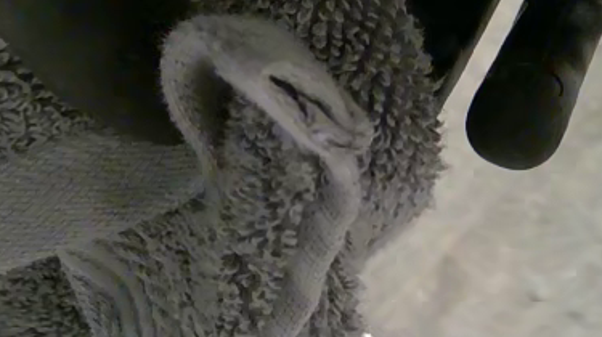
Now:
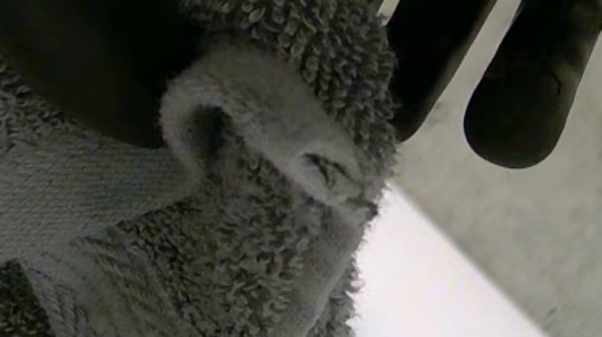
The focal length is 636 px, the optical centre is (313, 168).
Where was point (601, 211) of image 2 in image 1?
out of view
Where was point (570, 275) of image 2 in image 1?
out of view
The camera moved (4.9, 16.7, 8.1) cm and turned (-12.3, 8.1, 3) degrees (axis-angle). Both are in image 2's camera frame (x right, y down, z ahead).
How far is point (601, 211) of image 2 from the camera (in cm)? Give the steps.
In image 1: out of view, so can't triangulate
Depth ~ 49.7 cm
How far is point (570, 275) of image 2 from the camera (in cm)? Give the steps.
In image 1: out of view, so can't triangulate
Depth ~ 51.4 cm
